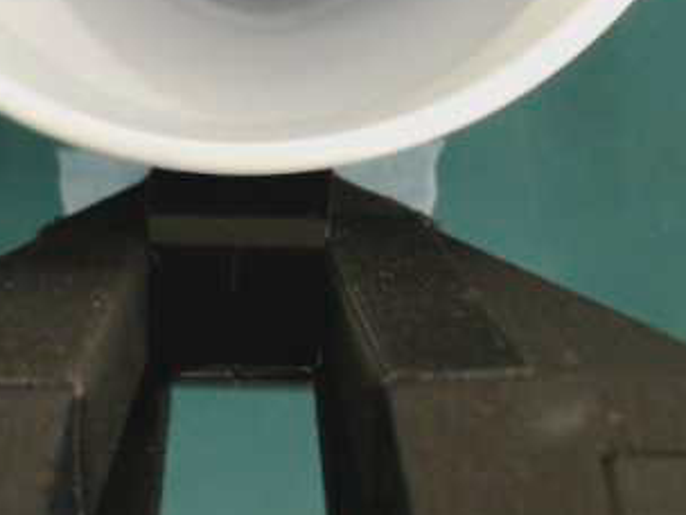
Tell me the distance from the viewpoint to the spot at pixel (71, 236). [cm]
12.2 cm from the camera.
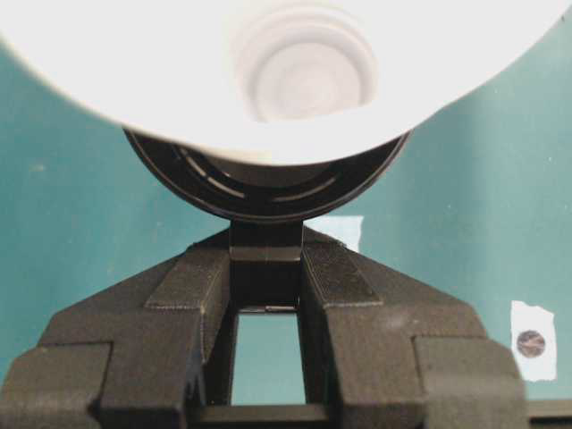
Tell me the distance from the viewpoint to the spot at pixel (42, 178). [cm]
24.7 cm from the camera.
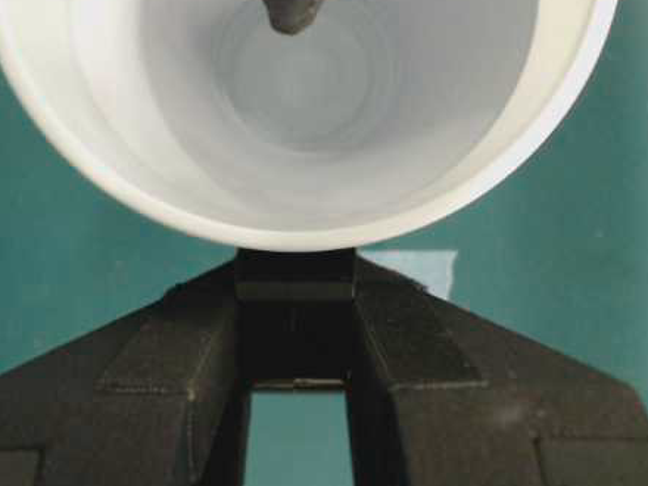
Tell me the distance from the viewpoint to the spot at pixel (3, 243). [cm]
24.3 cm from the camera.
